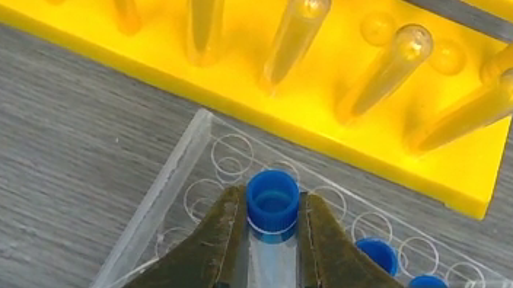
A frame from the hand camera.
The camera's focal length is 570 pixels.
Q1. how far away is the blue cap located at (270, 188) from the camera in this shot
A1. Looks like 0.14 meters.

